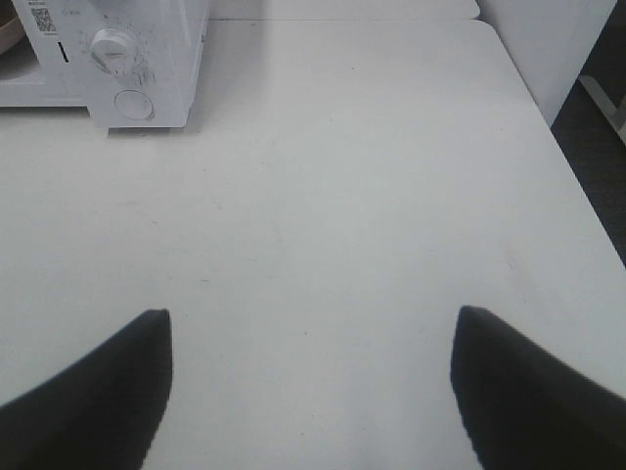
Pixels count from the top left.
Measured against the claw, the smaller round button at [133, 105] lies left.
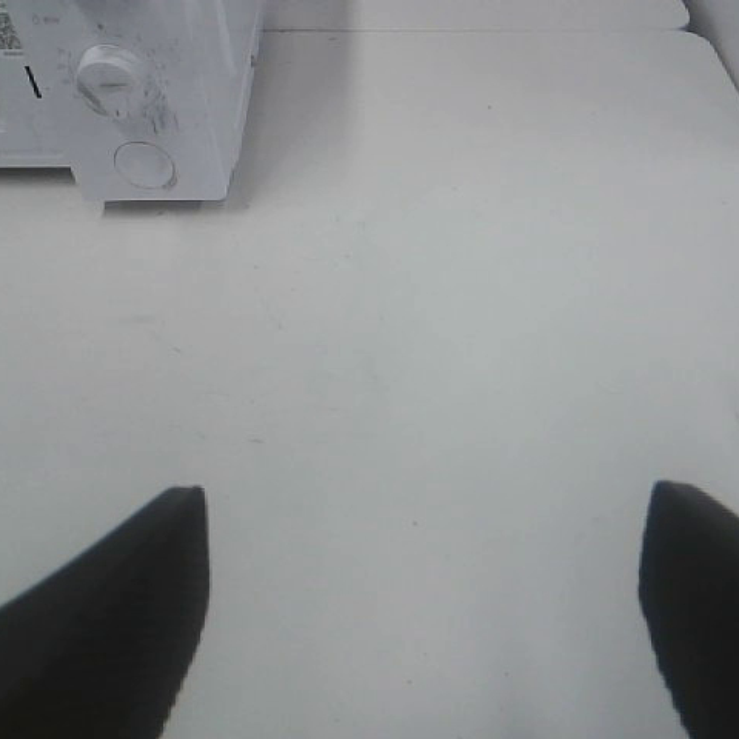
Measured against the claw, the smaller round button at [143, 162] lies left.
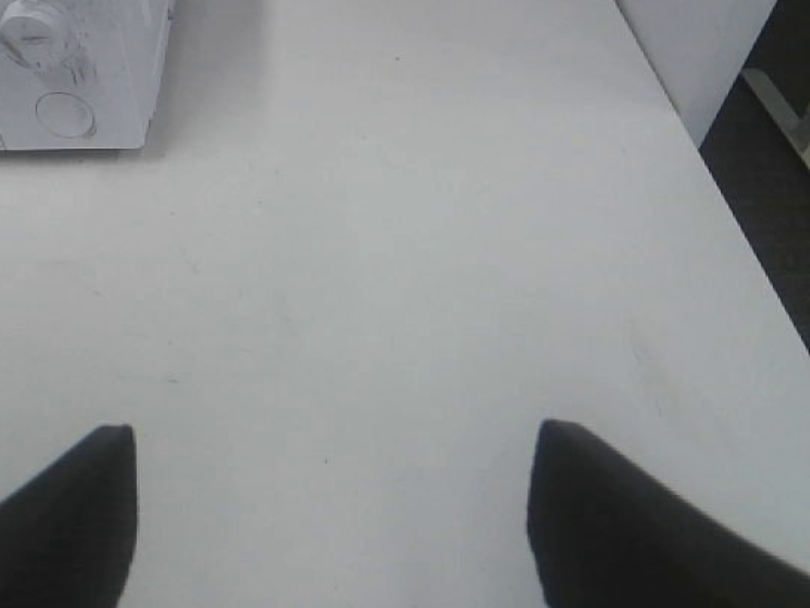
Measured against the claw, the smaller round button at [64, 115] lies left.
